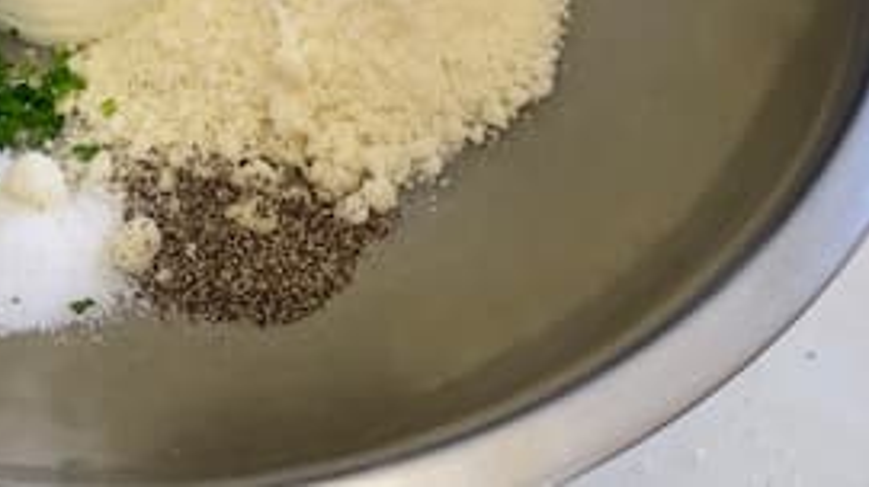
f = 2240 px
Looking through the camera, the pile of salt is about 38.9 cm away.
